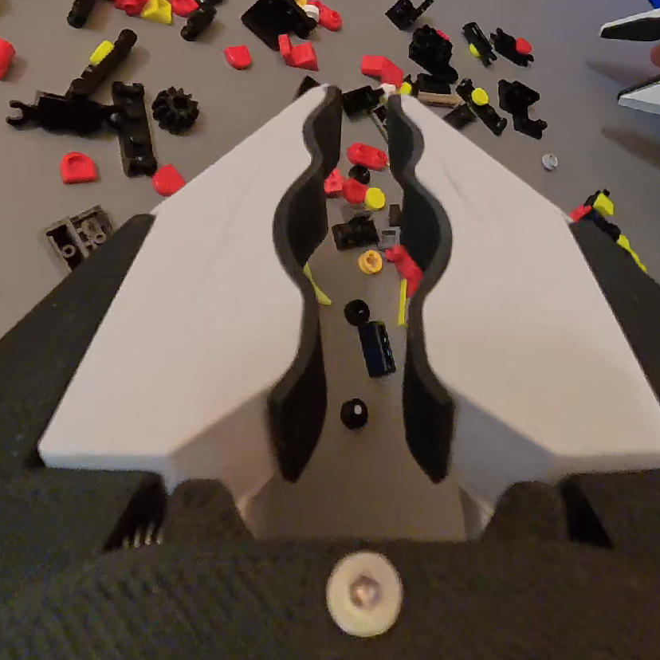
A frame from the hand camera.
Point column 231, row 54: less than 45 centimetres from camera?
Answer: yep
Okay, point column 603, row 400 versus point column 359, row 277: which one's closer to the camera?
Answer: point column 603, row 400
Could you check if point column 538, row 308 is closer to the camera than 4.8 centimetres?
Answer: nope
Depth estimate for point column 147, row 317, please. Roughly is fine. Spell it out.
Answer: eight centimetres
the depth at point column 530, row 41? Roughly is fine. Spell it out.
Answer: thirty-one centimetres
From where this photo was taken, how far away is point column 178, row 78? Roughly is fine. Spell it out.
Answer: nineteen centimetres
